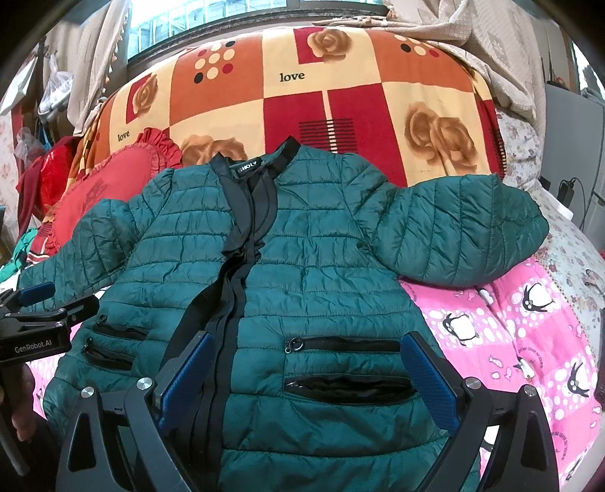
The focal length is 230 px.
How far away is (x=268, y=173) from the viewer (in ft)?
1.23

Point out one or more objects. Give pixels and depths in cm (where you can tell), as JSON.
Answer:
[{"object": "blanket", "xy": [340, 95], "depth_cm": 38.7}, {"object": "black zip strip", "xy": [223, 303], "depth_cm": 25.3}, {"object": "sheet", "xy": [529, 333]}]

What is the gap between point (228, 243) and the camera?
333 millimetres

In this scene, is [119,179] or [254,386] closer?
[254,386]

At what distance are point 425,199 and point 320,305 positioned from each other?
9.31 inches

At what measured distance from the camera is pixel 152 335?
0.21 m

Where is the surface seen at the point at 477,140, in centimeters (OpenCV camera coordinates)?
(39.1, -28.2, 35.7)

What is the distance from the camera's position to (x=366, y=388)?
0.570ft

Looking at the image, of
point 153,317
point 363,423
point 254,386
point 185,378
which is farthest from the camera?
point 153,317

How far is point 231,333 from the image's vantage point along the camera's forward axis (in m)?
0.22

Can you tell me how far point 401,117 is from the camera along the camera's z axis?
37.9 cm

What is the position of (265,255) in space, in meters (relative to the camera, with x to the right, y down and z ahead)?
(-0.055, -0.014, 0.320)

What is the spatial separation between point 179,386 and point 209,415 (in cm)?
11.1

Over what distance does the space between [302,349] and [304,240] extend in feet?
0.58

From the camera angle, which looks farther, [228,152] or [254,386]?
[228,152]

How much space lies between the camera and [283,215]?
0.36 metres

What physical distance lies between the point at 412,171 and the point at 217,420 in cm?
49.2

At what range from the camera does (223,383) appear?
0.17 m
